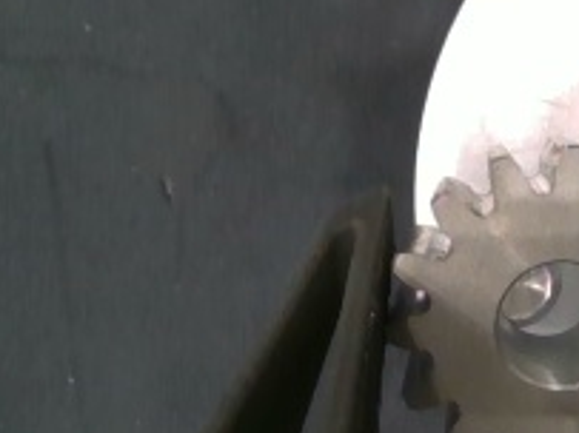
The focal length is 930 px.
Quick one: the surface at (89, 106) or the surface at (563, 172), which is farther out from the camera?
The surface at (89, 106).
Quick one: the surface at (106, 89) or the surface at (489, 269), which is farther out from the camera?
The surface at (106, 89).
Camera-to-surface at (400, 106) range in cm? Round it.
16 centimetres.
